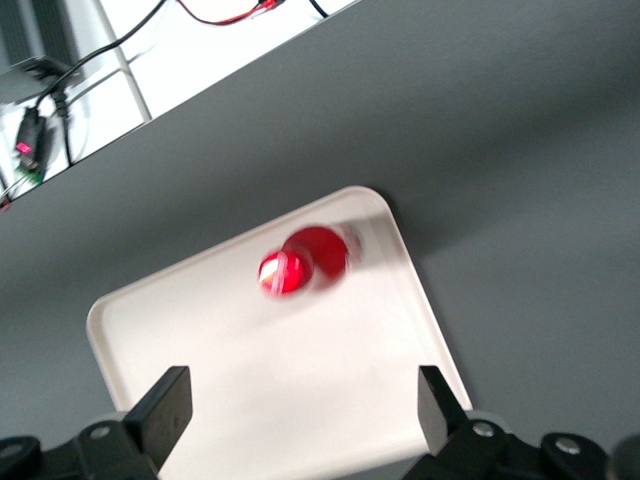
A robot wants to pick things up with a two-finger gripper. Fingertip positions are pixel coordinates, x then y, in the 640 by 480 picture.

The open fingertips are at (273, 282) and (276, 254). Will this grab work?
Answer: No

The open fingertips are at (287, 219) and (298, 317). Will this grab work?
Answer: Yes

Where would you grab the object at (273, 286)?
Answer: [[277, 235], [307, 302]]

